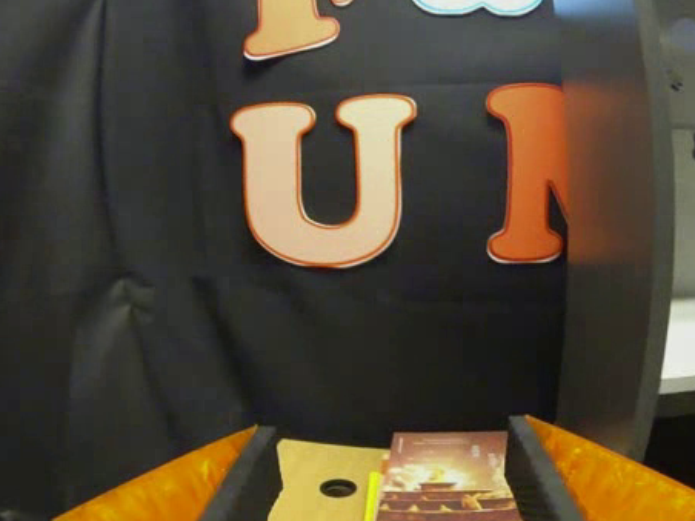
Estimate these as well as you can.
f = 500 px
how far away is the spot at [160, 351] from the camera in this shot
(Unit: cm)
About 88.7 cm.

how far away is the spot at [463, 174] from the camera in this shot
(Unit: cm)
About 74.1 cm.

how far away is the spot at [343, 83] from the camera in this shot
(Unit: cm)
About 77.9 cm.

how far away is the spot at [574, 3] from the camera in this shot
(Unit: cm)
About 44.4 cm.

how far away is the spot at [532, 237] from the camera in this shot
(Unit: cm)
About 71.5 cm.

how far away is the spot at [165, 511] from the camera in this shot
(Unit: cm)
About 9.6 cm.

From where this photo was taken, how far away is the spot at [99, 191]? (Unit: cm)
The depth is 86.2 cm.

